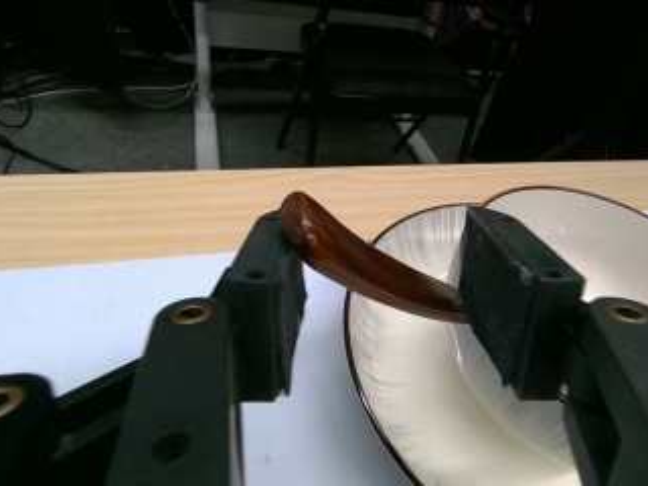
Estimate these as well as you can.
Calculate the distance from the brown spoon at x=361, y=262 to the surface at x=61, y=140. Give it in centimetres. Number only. 153.0
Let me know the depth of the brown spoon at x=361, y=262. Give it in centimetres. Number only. 7.6
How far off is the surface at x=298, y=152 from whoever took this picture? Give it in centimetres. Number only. 145.8
